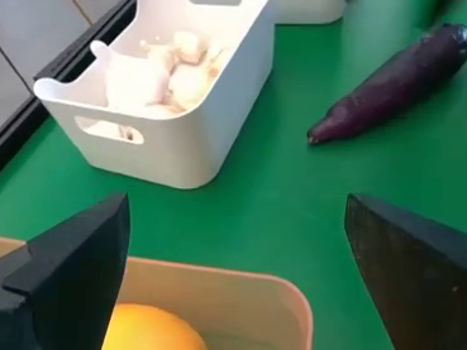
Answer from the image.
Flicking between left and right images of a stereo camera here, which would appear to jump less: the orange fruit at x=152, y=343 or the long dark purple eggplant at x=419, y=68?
the long dark purple eggplant

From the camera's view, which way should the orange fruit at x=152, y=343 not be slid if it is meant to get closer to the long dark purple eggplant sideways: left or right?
left

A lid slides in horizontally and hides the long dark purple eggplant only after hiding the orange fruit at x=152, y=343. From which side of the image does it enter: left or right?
left

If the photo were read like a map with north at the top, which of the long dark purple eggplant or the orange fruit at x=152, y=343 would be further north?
the long dark purple eggplant

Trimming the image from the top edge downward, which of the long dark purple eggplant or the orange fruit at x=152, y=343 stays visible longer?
the orange fruit

